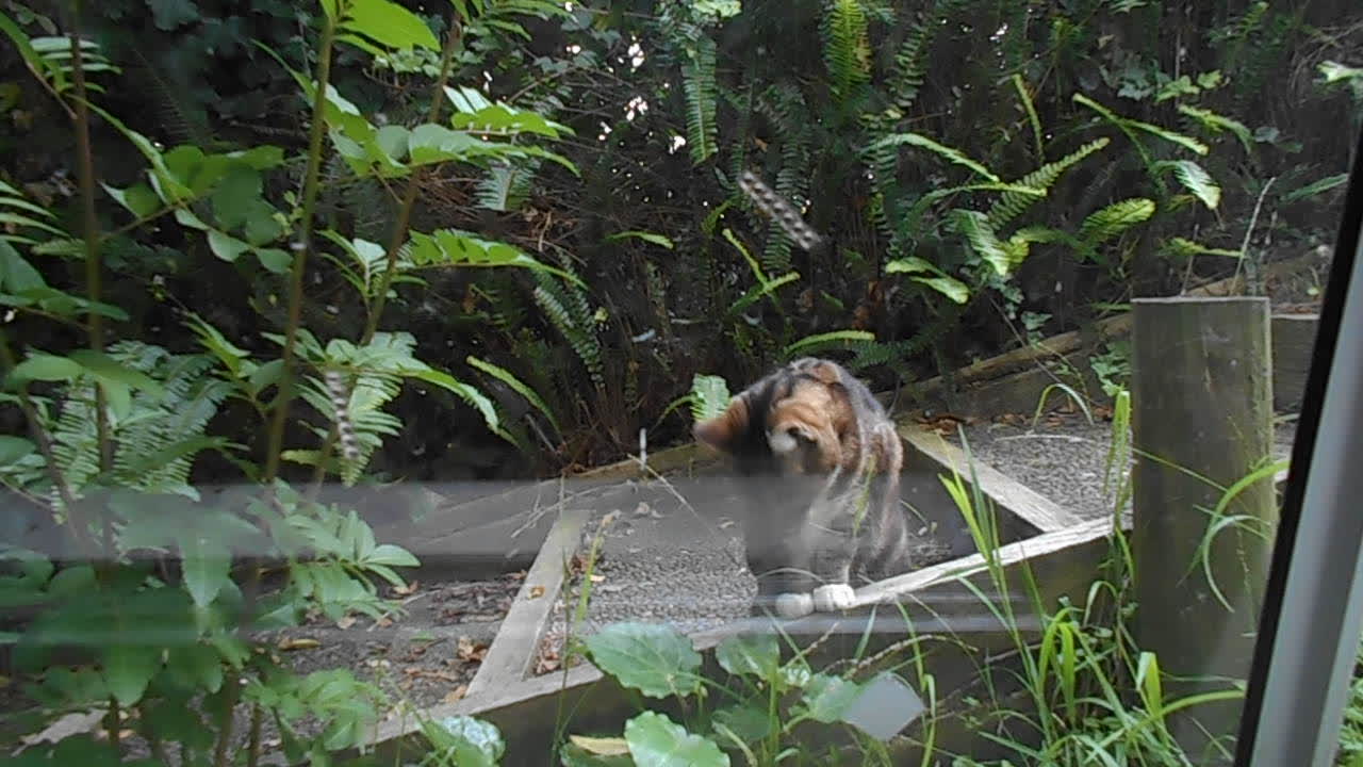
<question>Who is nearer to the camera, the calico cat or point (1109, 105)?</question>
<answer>Point (1109, 105)</answer>
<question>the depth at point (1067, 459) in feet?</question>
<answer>Approximately 5 ft</answer>
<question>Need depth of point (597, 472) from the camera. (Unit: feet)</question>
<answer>Approximately 4 ft</answer>
